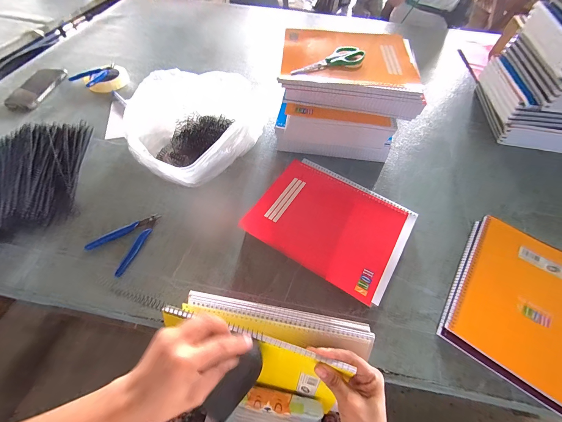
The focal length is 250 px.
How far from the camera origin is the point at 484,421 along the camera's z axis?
38.14 inches

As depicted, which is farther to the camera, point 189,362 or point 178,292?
point 178,292

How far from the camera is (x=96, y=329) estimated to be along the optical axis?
1.187 metres

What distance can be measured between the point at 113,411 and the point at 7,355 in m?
1.449

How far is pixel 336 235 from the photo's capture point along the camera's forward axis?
1.424ft

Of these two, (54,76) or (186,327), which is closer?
(186,327)

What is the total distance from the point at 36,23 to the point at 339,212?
1760 mm

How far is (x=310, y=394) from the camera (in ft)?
1.202

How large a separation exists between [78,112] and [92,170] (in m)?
0.221

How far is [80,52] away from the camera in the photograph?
864 mm

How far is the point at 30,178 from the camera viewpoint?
1.590ft

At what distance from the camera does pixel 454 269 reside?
436 mm

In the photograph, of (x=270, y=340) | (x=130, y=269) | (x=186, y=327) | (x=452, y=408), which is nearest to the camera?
(x=186, y=327)

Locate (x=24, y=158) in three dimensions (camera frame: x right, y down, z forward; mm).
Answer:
(-519, -106, 516)

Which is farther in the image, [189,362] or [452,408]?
[452,408]

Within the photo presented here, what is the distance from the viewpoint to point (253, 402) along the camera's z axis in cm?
35.6

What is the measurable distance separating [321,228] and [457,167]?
0.379 metres

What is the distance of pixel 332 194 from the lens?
0.493 metres

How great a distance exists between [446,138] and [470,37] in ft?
2.466

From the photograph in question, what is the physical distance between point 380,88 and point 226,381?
508 mm

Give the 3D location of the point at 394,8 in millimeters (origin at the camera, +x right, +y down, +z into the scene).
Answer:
(663, -1179, 1488)

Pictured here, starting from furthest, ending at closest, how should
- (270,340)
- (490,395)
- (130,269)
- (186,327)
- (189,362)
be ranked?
(130,269) > (490,395) > (270,340) > (186,327) > (189,362)

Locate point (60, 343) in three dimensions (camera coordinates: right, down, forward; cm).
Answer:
(-100.3, 60.3, 115.9)
